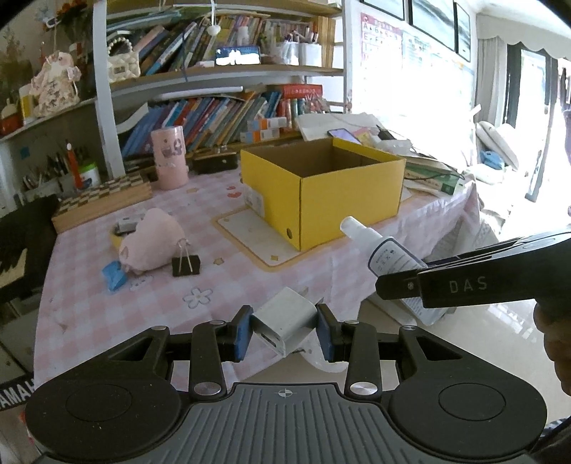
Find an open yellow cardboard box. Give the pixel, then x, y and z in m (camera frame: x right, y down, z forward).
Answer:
(321, 189), at (0.049, -0.082, 0.377)

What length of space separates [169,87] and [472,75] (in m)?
3.618

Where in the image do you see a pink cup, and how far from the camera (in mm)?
[167,157], 627 mm

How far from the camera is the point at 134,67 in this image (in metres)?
0.556

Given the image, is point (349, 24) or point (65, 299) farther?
point (349, 24)

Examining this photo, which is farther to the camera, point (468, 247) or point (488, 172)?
point (488, 172)

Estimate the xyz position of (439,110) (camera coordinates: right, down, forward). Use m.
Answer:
(1.530, -1.357, 2.099)

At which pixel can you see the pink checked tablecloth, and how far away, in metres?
[150,303], 0.325 metres

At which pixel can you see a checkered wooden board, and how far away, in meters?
(99,203), 0.546 meters

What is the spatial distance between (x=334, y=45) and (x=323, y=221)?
102.1cm

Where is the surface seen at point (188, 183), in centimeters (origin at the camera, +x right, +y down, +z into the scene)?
(-28.0, -17.9, 70.6)

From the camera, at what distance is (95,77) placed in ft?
1.711

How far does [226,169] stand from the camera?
779 mm

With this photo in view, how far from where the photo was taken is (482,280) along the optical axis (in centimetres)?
8.9

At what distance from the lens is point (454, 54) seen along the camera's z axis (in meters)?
1.862

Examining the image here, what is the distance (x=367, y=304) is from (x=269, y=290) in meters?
1.089

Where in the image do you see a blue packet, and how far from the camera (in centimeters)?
[114, 275], 34.3 centimeters

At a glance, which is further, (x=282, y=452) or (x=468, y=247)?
(x=468, y=247)

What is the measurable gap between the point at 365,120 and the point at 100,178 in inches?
39.21

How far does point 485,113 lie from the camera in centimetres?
259.9

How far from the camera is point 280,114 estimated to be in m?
1.000

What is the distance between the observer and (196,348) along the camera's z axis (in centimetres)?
8.0

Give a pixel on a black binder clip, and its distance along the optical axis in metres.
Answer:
(186, 264), 0.376 metres
